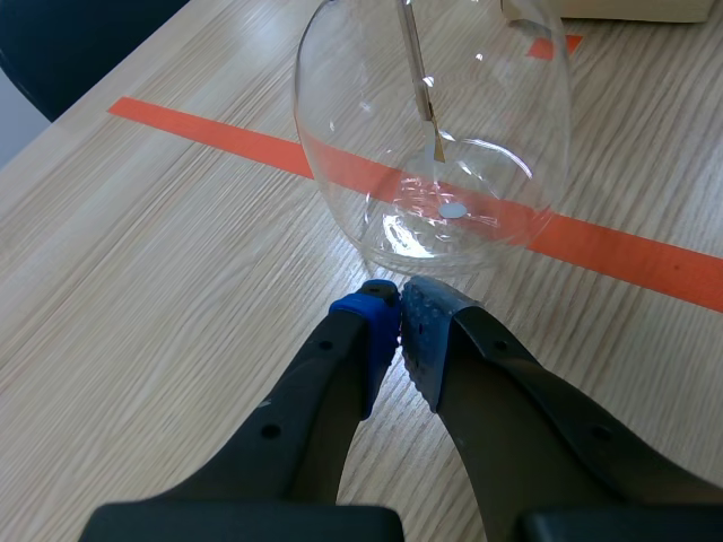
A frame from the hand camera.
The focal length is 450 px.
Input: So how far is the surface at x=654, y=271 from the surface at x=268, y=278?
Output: The distance is about 6.2 in.
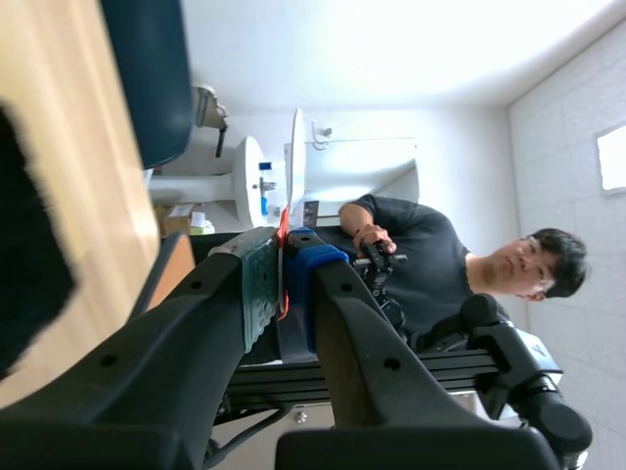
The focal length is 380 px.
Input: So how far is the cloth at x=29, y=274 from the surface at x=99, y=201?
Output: The distance is about 12.4 in.
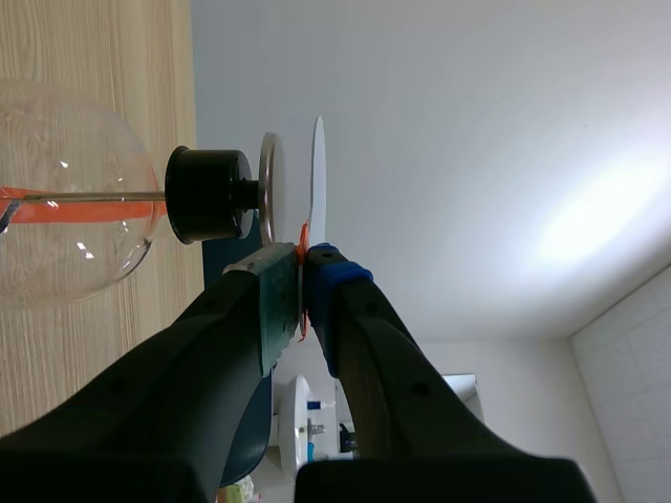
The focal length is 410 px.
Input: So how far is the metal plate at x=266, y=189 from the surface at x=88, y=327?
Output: The distance is about 8.9 in.
